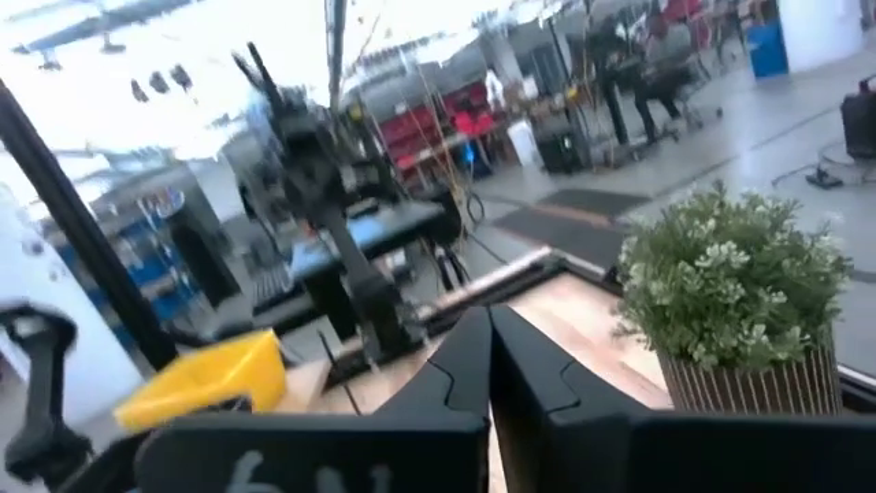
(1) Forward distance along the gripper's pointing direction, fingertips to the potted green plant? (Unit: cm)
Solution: 20.2 centimeters
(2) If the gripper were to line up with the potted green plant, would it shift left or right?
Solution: right
